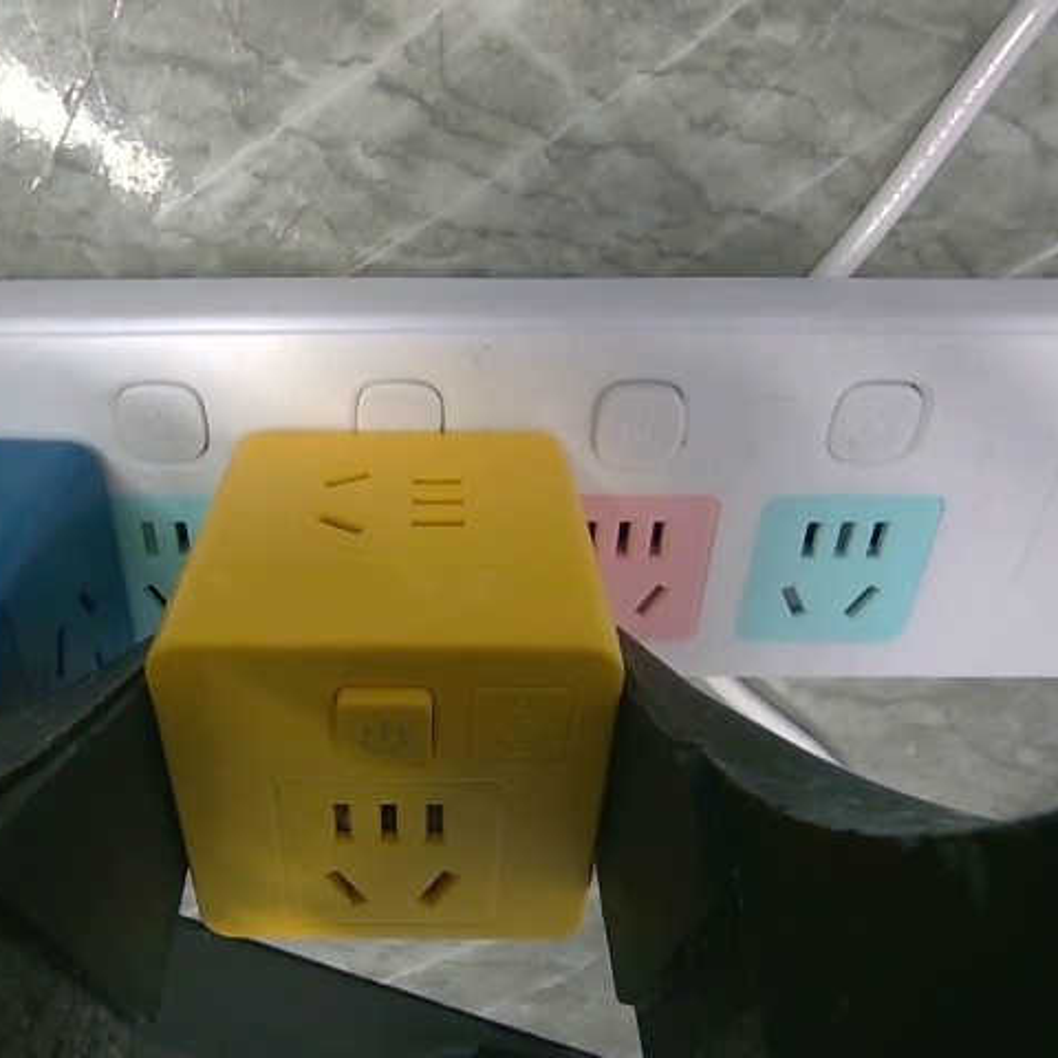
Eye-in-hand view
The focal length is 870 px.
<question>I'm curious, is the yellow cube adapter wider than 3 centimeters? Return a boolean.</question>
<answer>true</answer>
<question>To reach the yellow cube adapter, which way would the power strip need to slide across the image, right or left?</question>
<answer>left</answer>
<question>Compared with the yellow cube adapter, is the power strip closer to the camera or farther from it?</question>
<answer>farther</answer>
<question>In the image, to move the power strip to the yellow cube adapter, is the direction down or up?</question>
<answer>down</answer>
